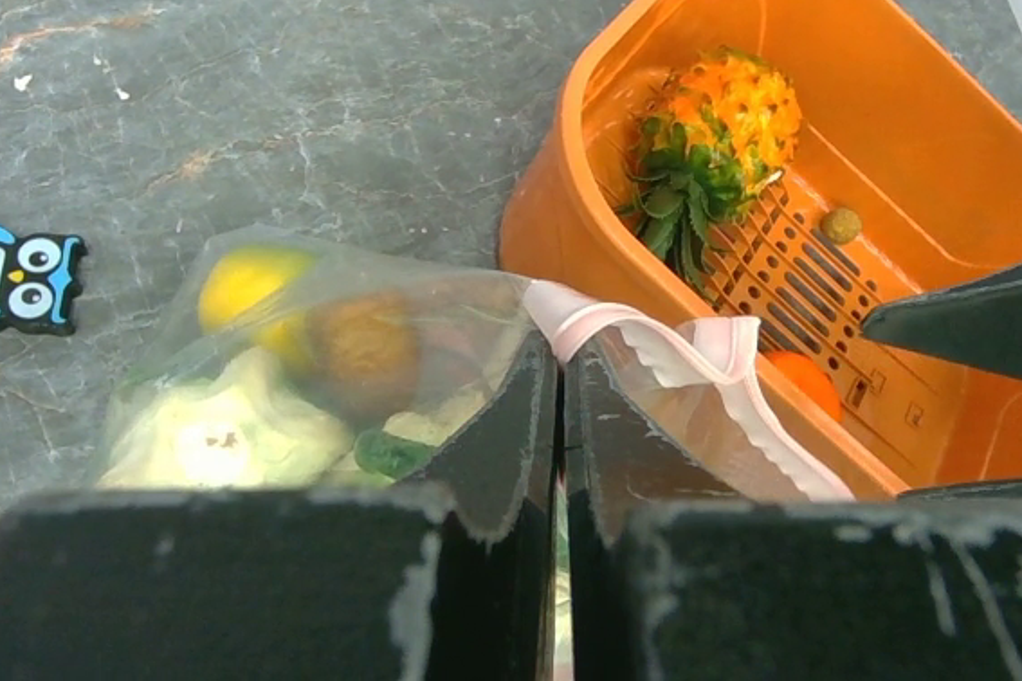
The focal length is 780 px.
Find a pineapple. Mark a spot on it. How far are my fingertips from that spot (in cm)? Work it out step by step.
Where the fingertips would meet: pixel (562, 348), depth: about 14.9 cm
Pineapple: pixel (721, 118), depth: about 46.0 cm
Ahead = object depth - fingertip depth = 46.0 - 14.9 = 31.1 cm
Right of the fingertips: about 9.0 cm
Down from the fingertips: about -9.7 cm
Distance = sqrt(ahead^2 + right^2 + down^2) = sqrt(31.1^2 + 9.0^2 + (-9.7)^2) = 33.8 cm
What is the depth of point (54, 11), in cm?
43.6
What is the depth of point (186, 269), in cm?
41.5
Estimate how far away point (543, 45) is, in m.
0.569
